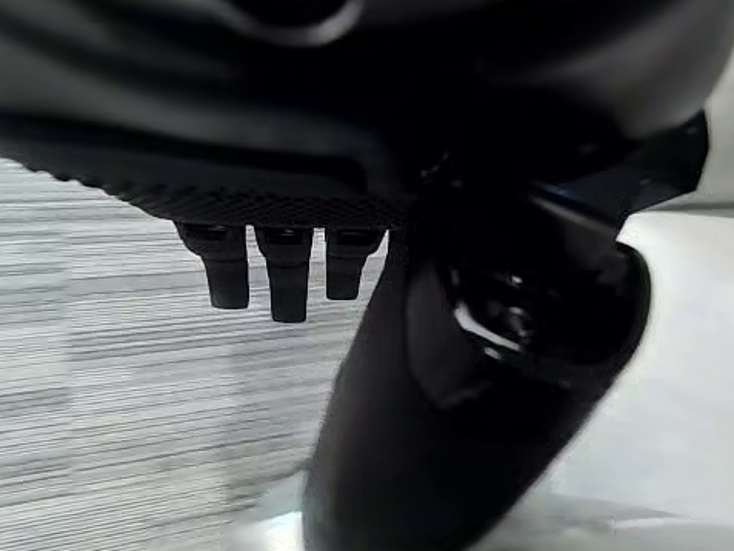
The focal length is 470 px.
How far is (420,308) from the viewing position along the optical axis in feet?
0.253

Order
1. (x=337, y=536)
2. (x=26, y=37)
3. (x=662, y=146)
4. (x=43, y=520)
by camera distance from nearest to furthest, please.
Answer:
1. (x=26, y=37)
2. (x=662, y=146)
3. (x=337, y=536)
4. (x=43, y=520)

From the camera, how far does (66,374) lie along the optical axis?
49.1cm

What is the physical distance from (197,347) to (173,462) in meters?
0.130

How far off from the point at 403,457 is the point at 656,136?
0.065m

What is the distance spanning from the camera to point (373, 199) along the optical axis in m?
0.072

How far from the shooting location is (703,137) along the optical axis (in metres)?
0.073

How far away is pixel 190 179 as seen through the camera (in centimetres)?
6.8

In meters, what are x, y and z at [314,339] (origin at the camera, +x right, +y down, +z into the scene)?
(-0.065, 0.079, 0.569)

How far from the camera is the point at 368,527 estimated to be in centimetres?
9.7

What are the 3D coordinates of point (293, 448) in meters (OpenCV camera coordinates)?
(-0.086, 0.201, 0.522)

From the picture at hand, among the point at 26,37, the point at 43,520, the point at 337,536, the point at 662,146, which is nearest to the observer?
the point at 26,37

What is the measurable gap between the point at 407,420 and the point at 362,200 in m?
0.039

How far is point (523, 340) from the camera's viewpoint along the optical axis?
2.75 inches

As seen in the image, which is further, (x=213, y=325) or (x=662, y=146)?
(x=213, y=325)

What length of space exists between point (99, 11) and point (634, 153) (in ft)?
0.230

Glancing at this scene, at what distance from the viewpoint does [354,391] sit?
90 mm

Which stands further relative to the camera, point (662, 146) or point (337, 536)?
point (337, 536)

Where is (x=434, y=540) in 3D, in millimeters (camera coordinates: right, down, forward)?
(14, 55, 93)

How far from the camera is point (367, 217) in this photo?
8.0 centimetres

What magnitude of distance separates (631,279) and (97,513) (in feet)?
1.827

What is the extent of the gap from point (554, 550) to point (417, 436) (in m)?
0.139

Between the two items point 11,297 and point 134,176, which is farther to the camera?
point 11,297
